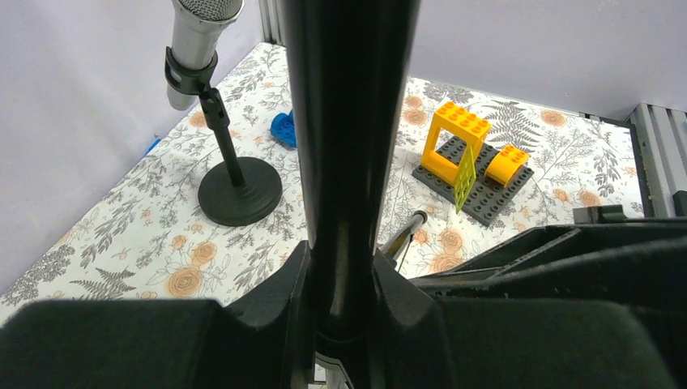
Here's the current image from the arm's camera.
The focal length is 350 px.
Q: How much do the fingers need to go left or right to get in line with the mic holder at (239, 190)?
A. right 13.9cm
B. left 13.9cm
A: B
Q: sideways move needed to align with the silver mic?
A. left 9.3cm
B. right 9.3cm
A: A
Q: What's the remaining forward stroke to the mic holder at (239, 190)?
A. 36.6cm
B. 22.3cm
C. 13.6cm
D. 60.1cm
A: B
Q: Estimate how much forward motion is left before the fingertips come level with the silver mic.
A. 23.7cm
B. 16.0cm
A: B
